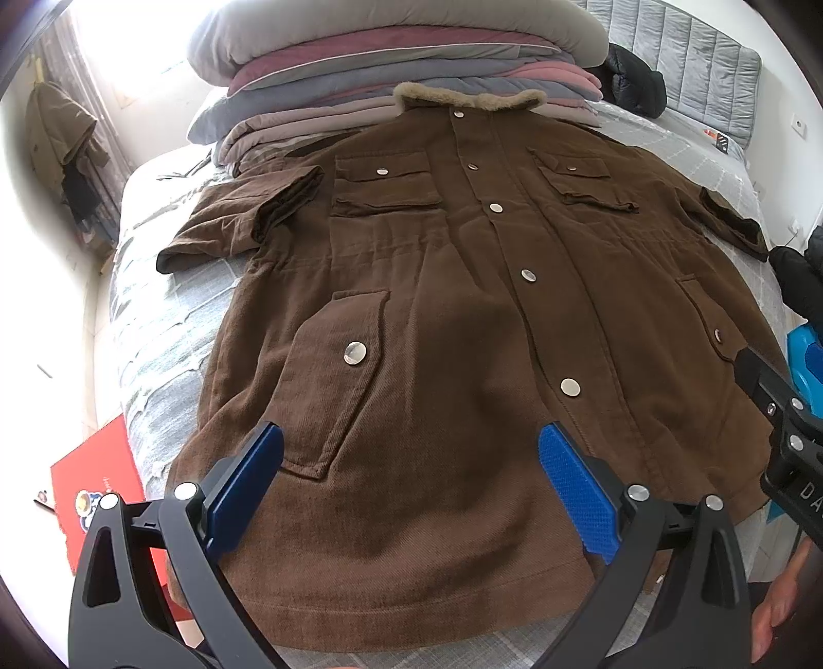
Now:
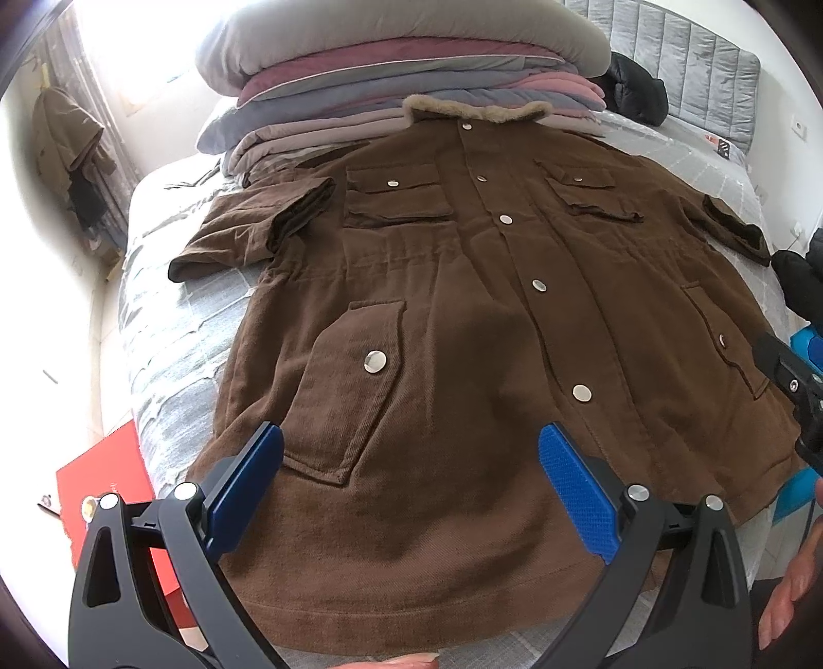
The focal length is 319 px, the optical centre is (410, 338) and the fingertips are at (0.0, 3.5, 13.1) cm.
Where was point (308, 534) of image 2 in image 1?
[288, 529]
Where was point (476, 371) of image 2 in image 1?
[459, 364]
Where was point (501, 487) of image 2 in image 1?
[482, 485]
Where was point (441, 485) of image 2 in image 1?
[420, 481]
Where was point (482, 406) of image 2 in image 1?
[464, 401]
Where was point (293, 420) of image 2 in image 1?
[273, 413]
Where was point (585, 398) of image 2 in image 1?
[573, 392]
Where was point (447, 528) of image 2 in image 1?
[427, 526]
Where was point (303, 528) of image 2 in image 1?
[282, 523]
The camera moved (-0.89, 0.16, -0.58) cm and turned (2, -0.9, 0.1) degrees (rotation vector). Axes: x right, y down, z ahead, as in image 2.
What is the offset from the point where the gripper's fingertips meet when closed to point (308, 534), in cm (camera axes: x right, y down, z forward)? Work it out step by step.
Match in image 1: (288, 529)
Lens distortion: too large to triangulate
Estimated depth ≈ 15.3 cm
Right of the camera ≈ -5.9 cm
Down from the camera ≈ 11.4 cm
From the fingertips = (right, down, depth) - fingertips = (-5.9, 11.4, 15.3) - (0.0, 3.5, 13.1) = (-5.9, 7.9, 2.2) cm
Would the fingertips close on that exact spot? no
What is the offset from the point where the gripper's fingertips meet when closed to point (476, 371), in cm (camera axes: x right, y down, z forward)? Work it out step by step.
Match in image 1: (459, 364)
Lens distortion: small
Without the rotation = (459, 364) rotated by (-2, 0.9, -0.1) degrees = (464, 375)
Parallax in x = 464 - 476 = -12 px
Pixels from centre = 464 - 410 = 54 px
Depth = (focal length · move right - pixels from centre · move ahead) / parallax = (319 · (-0.89) - 54 · (-0.58)) / (-12) = (-283.91 - (-31.32)) / (-12) = -252.59 / (-12) = 21.0 cm
Right of the camera = (x - centre x) · depth / focal length = (476 - 410) · 21.0 / 319 = 4.3 cm
Down from the camera = (y - centre y) · depth / focal length = (371 - 338) · 21.0 / 319 = 2.2 cm
From the fingertips = (right, down, depth) - fingertips = (4.3, 2.2, 21.0) - (0.0, 3.5, 13.1) = (4.3, -1.3, 7.9) cm
Would the fingertips close on that exact spot? no
